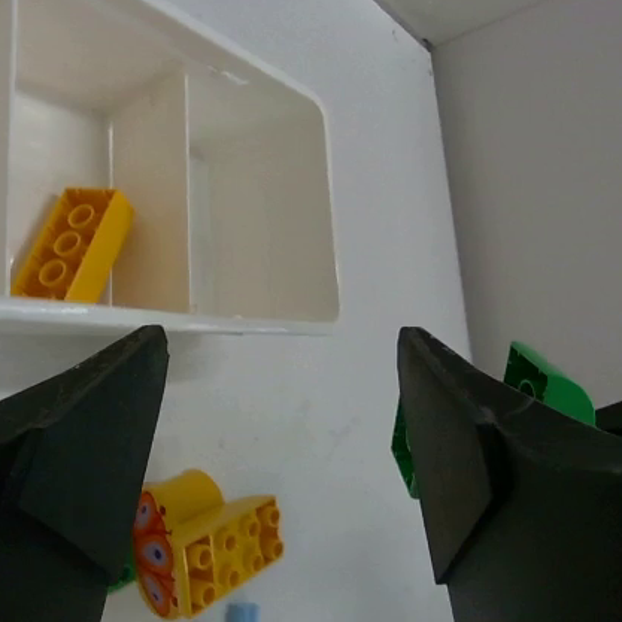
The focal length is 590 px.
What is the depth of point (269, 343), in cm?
41.3
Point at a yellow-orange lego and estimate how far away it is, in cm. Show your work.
Location: (67, 266)
Opposite edges: (41, 230), (111, 265)
Apparent size = √((111 - 41)² + (265 - 230)²) = 78 px
Physical size ≈ 3.8 cm
Distance = focal length × physical size / apparent size = 590 × 3.8 / 78 = 28.7 cm
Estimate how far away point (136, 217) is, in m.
0.299
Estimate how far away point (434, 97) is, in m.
0.760
